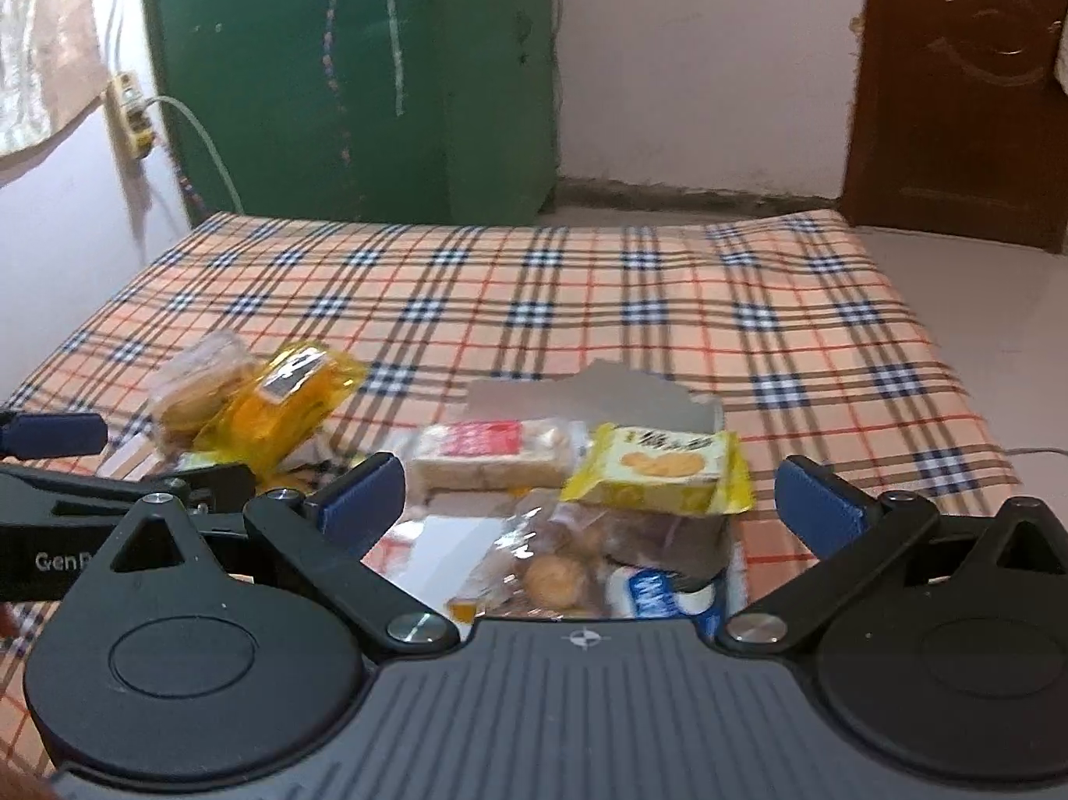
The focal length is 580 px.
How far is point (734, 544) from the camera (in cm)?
24.7
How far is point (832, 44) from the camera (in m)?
1.345
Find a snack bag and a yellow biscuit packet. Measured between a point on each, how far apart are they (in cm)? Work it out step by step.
Snack bag: at (305, 382), depth ~ 31.2 cm
Yellow biscuit packet: at (634, 466), depth ~ 27.3 cm
Offset in the image plane ~ 19.3 cm
Depth offset = 31.2 - 27.3 = 3.9 cm
Total distance = sqrt(offset in the image plane**2 + depth offset**2) = sqrt(19.3**2 + 3.9**2) = 19.7 cm
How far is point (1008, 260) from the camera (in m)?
1.484
